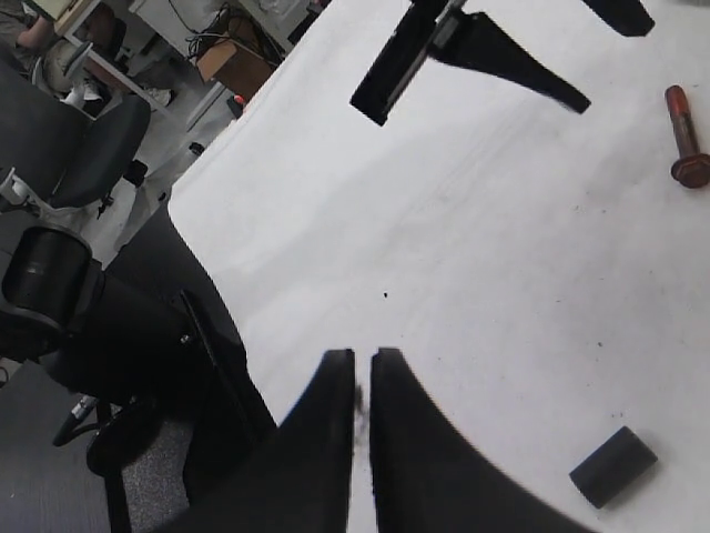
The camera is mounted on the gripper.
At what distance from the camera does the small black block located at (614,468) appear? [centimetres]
About 23.3 cm

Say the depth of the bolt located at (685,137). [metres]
About 0.294 m

